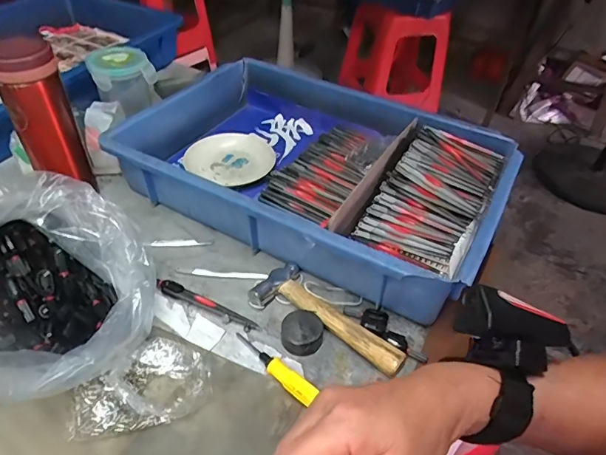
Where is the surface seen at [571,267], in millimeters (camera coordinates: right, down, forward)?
(844, 127, 1406)

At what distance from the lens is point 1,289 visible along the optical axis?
0.38 m

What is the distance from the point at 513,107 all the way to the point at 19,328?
7.860 ft

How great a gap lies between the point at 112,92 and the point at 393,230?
0.42m

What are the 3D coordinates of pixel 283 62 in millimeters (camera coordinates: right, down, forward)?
(-106, -890, 2412)

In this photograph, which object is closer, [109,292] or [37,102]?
[109,292]

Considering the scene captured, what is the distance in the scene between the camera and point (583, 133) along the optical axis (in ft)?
6.88

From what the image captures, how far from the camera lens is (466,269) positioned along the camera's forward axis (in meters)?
0.39

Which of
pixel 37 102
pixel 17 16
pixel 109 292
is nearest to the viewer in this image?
pixel 109 292

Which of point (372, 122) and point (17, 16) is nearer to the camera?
point (372, 122)

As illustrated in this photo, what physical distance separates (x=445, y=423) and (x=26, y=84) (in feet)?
1.55

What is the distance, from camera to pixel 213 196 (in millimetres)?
464

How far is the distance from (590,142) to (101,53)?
2.20 metres

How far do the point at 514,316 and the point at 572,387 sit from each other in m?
0.06

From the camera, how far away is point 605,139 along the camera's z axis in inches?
79.05

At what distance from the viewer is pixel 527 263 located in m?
1.42

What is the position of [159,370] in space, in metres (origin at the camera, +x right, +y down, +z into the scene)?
(-0.124, 0.124, 0.387)

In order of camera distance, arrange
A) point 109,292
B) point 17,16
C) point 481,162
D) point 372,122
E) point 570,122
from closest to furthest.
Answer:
point 109,292, point 481,162, point 372,122, point 17,16, point 570,122

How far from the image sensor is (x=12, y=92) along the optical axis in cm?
44.1

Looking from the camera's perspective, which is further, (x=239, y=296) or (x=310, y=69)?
(x=310, y=69)

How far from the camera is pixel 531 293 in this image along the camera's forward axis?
140.3cm

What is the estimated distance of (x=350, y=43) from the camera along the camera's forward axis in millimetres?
1983

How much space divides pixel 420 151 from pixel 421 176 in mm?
36
